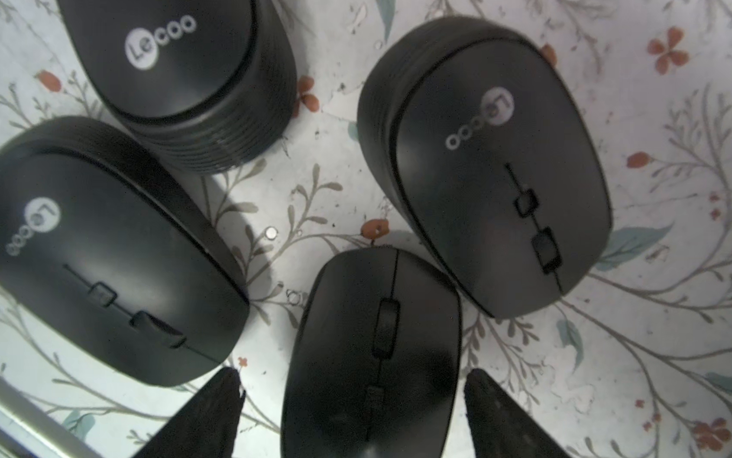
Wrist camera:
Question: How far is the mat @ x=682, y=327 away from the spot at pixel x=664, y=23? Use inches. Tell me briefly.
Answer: 4.3 inches or so.

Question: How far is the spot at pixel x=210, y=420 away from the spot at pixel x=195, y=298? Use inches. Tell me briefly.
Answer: 1.4 inches or so.

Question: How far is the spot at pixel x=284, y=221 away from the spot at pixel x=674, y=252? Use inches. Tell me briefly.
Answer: 6.0 inches or so.

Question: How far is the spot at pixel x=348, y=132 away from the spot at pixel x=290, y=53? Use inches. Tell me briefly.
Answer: 1.2 inches or so.

